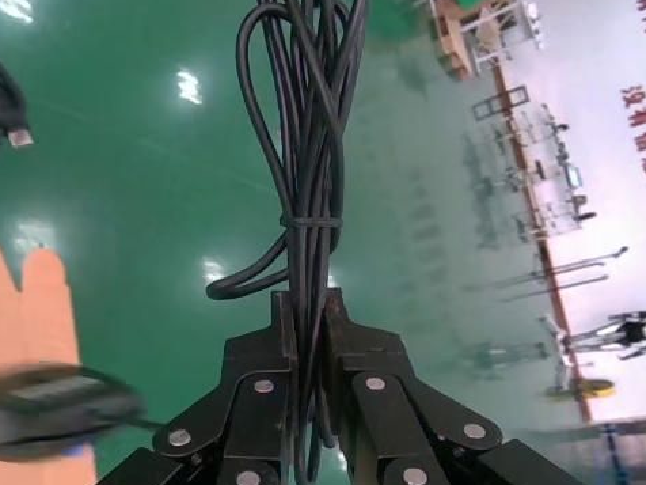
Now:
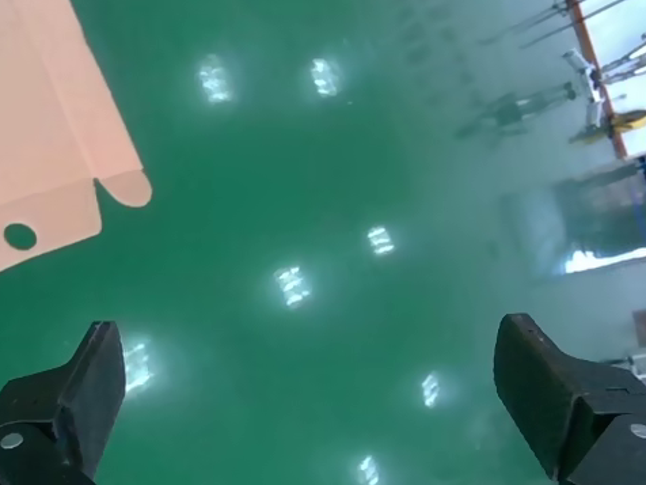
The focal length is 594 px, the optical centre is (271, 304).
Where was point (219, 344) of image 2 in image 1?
out of view
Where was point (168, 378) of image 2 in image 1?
out of view
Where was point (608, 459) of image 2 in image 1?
on the gripper
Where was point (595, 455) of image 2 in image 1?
on the gripper
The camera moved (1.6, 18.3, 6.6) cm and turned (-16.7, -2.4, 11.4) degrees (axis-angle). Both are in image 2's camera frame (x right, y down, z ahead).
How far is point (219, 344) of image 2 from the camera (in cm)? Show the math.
Match in image 1: out of view, so can't triangulate
Estimated depth ≈ 67.8 cm
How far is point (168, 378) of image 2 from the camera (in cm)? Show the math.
Match in image 1: out of view, so can't triangulate
Estimated depth ≈ 60.8 cm
